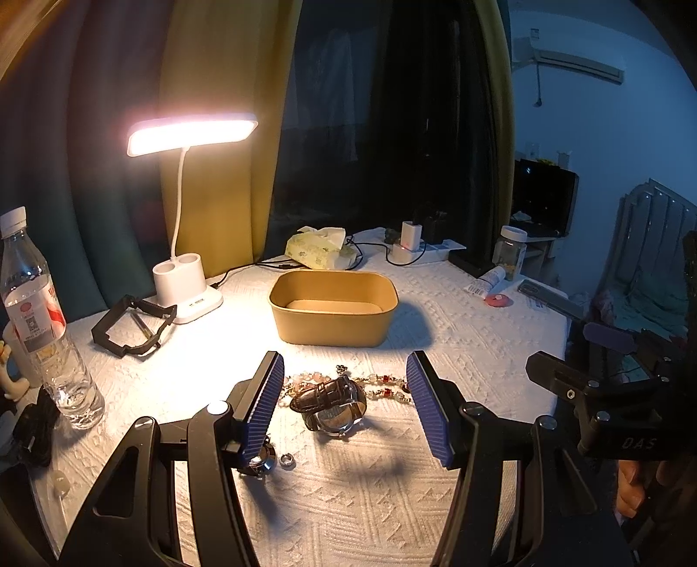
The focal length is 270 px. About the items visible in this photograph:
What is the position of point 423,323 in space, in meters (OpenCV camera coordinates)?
(0.115, 0.059, 0.385)

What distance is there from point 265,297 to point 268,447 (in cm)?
27.9

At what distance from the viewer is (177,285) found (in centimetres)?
36.3

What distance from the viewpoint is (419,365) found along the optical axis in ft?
0.343

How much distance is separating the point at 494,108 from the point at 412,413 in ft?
3.726

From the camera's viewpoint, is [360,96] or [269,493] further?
[360,96]

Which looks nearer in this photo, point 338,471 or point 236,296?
point 338,471

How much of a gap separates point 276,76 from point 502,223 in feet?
3.177

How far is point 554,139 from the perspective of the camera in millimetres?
1288

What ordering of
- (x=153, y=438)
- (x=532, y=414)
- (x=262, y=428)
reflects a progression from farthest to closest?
(x=532, y=414)
(x=262, y=428)
(x=153, y=438)

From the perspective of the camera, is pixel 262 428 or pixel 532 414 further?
pixel 532 414

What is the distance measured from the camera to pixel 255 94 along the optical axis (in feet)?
1.190

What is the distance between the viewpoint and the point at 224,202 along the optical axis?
436 mm

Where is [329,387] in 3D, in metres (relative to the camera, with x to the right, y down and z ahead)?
(-0.012, 0.078, 0.191)

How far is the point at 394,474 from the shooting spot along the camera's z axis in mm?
180

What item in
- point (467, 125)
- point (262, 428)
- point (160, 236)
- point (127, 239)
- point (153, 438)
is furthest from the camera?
point (467, 125)

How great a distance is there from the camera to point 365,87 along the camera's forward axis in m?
0.939

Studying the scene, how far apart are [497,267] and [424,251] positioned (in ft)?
0.563

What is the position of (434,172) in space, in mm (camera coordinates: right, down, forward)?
(376, -474, 1025)

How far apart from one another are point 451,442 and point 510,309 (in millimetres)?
447

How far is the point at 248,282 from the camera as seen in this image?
48.0 centimetres

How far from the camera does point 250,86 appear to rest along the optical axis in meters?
0.342

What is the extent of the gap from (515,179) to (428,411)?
1902mm
